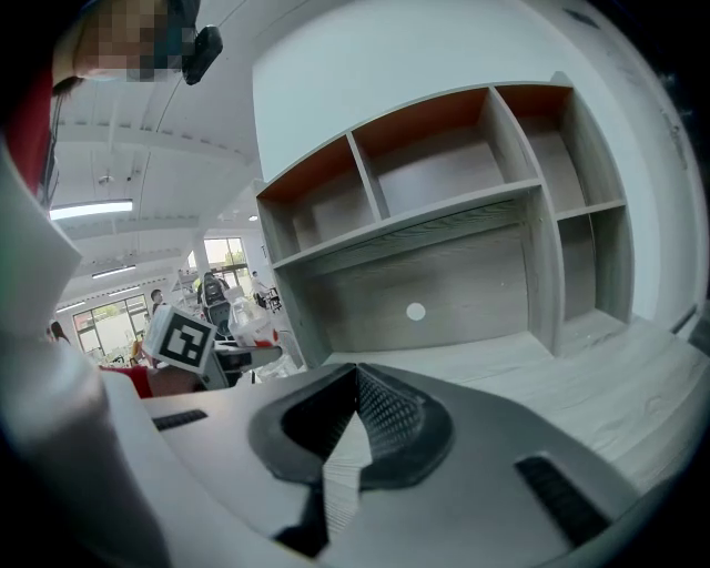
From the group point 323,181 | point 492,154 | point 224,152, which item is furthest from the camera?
point 224,152

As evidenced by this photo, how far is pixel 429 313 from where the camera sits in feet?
1.352

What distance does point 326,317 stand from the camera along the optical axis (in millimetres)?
546

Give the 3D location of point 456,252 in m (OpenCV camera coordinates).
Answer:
(0.237, -0.069, 0.355)

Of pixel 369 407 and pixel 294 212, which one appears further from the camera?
pixel 294 212

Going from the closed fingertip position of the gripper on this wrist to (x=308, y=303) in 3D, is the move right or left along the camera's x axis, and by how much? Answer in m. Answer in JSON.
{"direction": "left", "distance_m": 0.139}

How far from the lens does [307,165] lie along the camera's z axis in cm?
34.3

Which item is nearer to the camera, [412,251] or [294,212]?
[412,251]

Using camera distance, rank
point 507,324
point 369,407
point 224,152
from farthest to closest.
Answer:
point 224,152 → point 507,324 → point 369,407

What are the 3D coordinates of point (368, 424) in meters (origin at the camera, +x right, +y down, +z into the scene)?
(0.008, 0.086, 0.083)

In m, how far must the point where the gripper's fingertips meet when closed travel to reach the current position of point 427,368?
0.334

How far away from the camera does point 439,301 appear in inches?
15.57

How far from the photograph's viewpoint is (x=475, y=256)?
34.0 centimetres

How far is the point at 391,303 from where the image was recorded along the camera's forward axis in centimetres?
44.9

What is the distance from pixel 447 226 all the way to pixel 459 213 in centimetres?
4.1

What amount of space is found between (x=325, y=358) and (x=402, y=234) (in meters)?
0.446

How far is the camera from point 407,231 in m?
0.378

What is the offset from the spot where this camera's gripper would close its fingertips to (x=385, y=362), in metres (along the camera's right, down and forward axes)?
(0.089, 0.168, 0.322)

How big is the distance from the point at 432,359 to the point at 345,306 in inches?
11.20

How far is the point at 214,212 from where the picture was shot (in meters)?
2.371

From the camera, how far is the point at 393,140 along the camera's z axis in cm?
30.8

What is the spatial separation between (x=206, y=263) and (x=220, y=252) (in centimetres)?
62.7

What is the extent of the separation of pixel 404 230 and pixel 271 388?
1.285 ft

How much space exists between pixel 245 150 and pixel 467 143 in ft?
8.390

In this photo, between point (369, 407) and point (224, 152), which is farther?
point (224, 152)

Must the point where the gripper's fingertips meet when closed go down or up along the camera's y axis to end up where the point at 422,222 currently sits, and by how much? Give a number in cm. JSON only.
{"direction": "up", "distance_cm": 18.4}

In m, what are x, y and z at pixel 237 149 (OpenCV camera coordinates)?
(-1.491, -1.683, 1.527)
